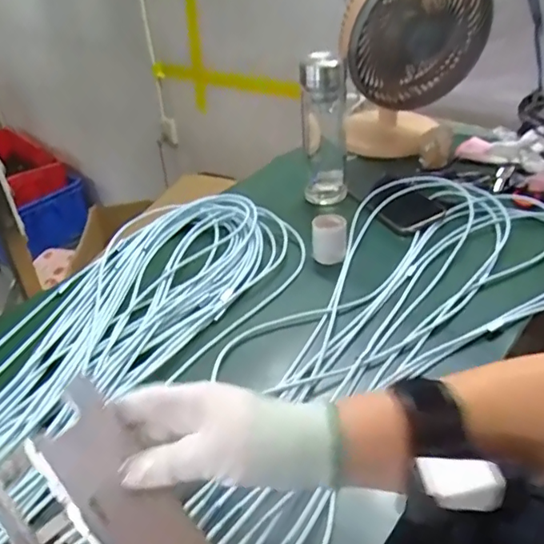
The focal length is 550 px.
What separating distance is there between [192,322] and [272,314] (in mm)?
95

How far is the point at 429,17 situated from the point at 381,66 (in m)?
0.12

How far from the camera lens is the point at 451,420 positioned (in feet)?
1.07

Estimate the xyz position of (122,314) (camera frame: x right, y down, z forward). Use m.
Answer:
(-0.173, 0.049, 0.641)

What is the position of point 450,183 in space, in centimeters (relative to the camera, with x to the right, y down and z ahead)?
(26.7, -13.2, 83.0)

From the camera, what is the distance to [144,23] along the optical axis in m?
1.74

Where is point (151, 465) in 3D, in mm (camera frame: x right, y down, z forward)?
(-70, 113, 324)

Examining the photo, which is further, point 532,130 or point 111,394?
point 532,130

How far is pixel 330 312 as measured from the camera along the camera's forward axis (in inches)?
24.66

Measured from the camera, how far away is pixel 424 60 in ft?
3.19

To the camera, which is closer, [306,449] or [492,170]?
[306,449]

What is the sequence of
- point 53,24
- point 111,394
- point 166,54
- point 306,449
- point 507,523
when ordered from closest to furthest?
point 306,449 → point 507,523 → point 111,394 → point 166,54 → point 53,24

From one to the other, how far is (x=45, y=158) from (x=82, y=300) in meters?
2.00

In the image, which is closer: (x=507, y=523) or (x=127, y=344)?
(x=507, y=523)

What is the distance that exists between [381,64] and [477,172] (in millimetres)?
244

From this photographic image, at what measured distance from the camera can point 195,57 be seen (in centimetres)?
168.1

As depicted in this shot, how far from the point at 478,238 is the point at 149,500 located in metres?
0.57

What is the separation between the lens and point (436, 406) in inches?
12.90

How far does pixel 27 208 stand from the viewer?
7.216ft

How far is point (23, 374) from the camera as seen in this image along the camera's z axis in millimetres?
583

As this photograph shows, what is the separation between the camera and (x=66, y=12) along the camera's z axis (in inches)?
74.34

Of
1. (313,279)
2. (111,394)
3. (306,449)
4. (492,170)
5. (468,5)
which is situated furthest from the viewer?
(492,170)

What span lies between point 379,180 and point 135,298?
505mm
